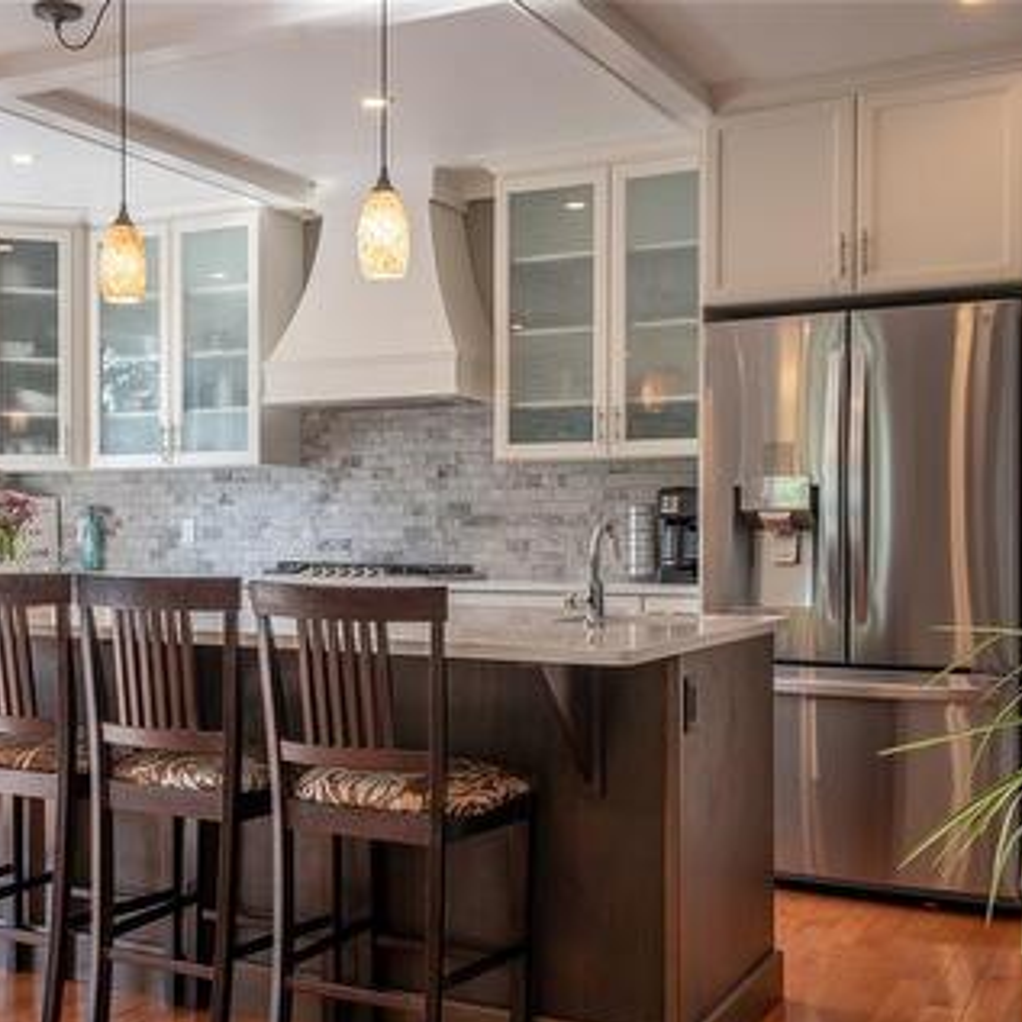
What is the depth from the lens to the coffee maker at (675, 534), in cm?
523.0
